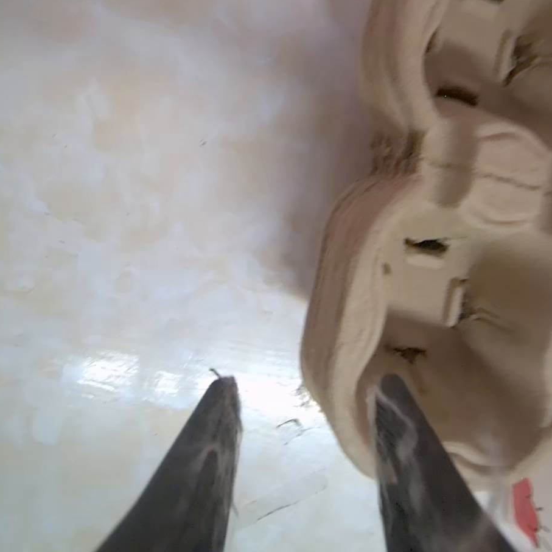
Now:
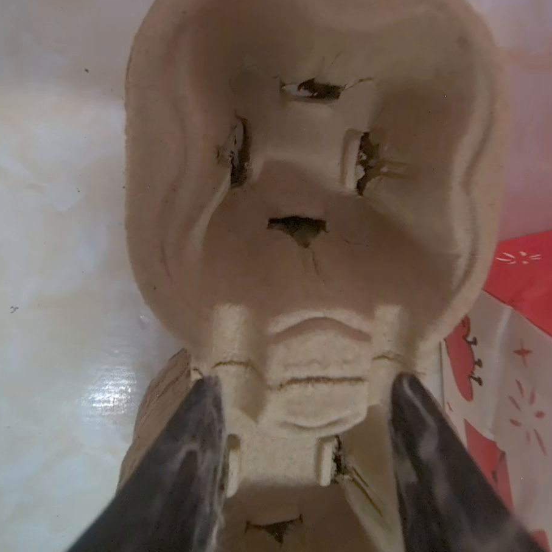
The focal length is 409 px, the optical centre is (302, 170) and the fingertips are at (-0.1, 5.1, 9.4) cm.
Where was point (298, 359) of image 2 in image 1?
[496, 159]
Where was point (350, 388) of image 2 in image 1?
[528, 193]
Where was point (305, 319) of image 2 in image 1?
[502, 132]
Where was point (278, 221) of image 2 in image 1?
[444, 93]
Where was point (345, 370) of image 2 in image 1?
[527, 177]
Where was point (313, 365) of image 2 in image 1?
[505, 167]
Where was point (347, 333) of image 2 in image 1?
[531, 149]
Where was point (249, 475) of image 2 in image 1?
[394, 303]
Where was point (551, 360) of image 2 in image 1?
out of view
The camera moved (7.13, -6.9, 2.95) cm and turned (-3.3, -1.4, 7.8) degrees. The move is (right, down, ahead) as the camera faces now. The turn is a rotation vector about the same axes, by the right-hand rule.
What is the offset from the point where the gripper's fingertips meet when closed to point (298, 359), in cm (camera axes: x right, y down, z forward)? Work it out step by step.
In image 1: (496, 159)
Lens distortion: small
With the camera's turn undone = (496, 159) rotated by (3.3, 1.4, -7.8) degrees = (504, 108)
Parallax in y = 108 - 359 = -251 px
Pixels from centre = 108 - 170 = -62 px
Depth = (focal length * move down - pixels from centre * move ahead) / parallax = (409 * (-6.9) - (-62) * 2.95) / (-251) = (-2822.1 - (-182.9)) / (-251) = -2639.2 / (-251) = 10.5 cm
Right of the camera: about -0.1 cm
Down from the camera: about 4.5 cm
From the fingertips = (right, down, depth) - fingertips = (-0.1, 4.5, 10.5) - (-0.1, 5.1, 9.4) = (0.0, -0.6, 1.1) cm
Would the fingertips close on that exact spot? maybe
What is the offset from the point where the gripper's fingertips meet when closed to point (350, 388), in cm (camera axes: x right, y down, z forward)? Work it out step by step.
In image 1: (528, 193)
Lens distortion: small
With the camera's turn undone = (528, 193) rotated by (3.3, 1.4, -7.8) degrees = (541, 138)
Parallax in y = 138 - 388 = -250 px
Pixels from centre = 138 - 170 = -32 px
Depth = (focal length * move down - pixels from centre * move ahead) / parallax = (409 * (-6.9) - (-32) * 2.95) / (-250) = (-2822.1 - (-94.4)) / (-250) = -2727.7 / (-250) = 10.9 cm
Right of the camera: about 1.3 cm
Down from the camera: about 5.4 cm
From the fingertips = (right, down, depth) - fingertips = (1.3, 5.4, 10.9) - (-0.1, 5.1, 9.4) = (1.4, 0.3, 1.5) cm
Would the fingertips close on that exact spot? maybe
